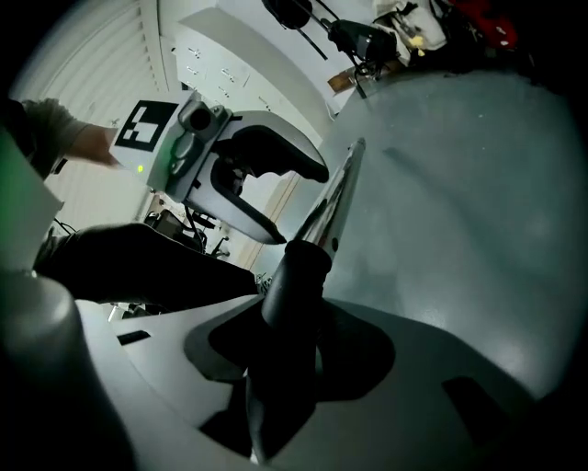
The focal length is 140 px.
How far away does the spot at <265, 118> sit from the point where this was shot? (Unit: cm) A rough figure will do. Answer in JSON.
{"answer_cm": 11}
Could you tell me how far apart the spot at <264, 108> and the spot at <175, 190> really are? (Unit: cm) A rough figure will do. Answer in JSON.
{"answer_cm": 160}
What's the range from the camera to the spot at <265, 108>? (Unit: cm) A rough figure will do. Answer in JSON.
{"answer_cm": 113}
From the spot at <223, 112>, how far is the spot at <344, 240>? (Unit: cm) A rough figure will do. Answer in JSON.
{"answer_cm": 39}
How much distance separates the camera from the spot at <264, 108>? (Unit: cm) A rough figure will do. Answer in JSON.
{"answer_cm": 114}
